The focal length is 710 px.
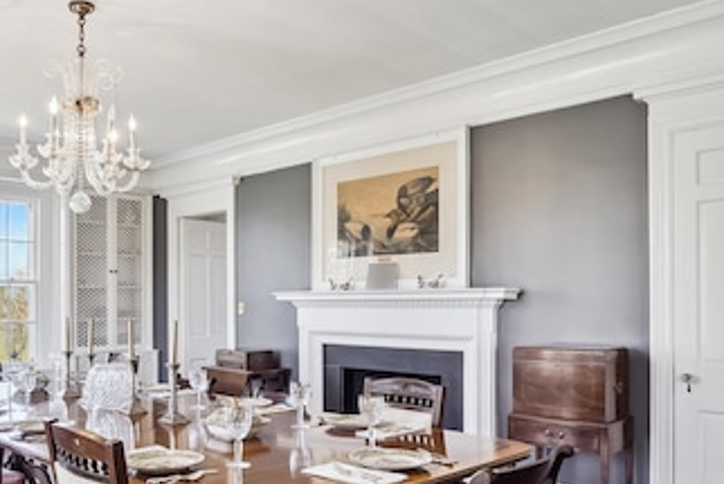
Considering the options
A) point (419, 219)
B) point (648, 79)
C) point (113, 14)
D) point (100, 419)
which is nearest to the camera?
point (100, 419)

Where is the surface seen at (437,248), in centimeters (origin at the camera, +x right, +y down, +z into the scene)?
(47, 6, 488)

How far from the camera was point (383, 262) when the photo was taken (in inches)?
201

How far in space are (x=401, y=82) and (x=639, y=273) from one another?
1.86m

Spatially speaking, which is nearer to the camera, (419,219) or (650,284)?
(650,284)

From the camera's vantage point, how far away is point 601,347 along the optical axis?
13.3 feet

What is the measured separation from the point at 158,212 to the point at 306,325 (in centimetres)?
247

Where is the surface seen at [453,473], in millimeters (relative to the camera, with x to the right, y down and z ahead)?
(261, 684, 2090)

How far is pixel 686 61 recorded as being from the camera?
4.02 meters

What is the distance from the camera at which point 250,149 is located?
6.06 metres

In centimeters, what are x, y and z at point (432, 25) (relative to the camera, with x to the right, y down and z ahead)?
(33, -109, 392)

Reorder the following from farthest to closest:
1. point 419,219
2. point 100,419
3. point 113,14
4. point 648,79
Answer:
1. point 419,219
2. point 648,79
3. point 113,14
4. point 100,419

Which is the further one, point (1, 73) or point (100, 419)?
point (1, 73)

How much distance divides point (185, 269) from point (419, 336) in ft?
9.61

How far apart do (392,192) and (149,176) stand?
2.97m

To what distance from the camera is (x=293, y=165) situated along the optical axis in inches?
229

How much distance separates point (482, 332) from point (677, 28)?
188 centimetres

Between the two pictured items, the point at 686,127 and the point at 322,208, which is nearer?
the point at 686,127

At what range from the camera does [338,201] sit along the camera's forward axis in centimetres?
543

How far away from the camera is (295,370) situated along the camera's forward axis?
18.7 ft

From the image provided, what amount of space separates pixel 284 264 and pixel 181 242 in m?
1.51

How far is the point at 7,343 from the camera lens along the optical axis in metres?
5.91

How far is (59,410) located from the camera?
2936 millimetres
